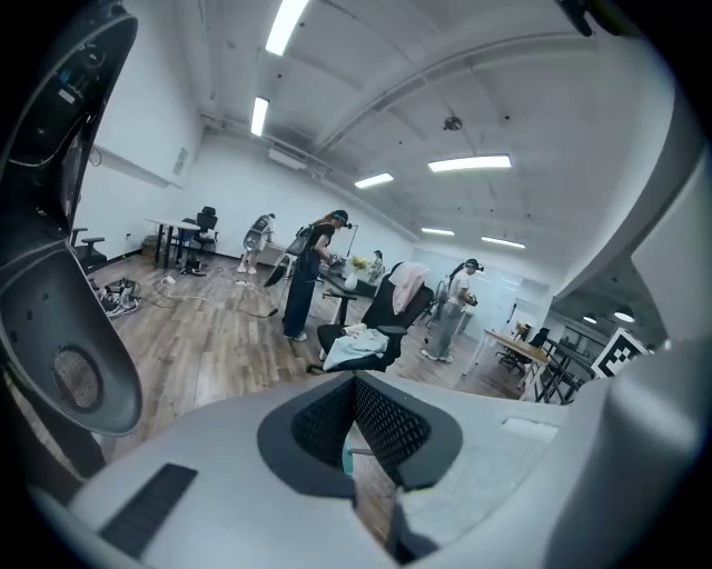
Q1. How much distance separates the camera from the surface at [474, 358]? Round it.
A1. Depth: 2.0 meters.

Q2. How much distance separates the camera from the surface at [441, 211]? Round it.
A2. Depth: 5.2 meters.

Q3. How much distance separates the camera from the surface at [283, 226]? Round it.
A3. Depth: 4.2 meters.

Q4. How much distance separates the camera from the surface at [382, 148]? Round it.
A4. Depth: 3.1 meters.

Q5. How much distance separates the camera from the surface at [213, 179]? Round it.
A5. Depth: 3.0 meters.

Q6. How much distance separates the camera from the surface at [226, 391]? Round it.
A6. Depth: 0.8 meters.

Q7. The surface at [225, 227] is how far from the surface at [283, 226]? Round it.
A7. Estimated: 1.5 meters.

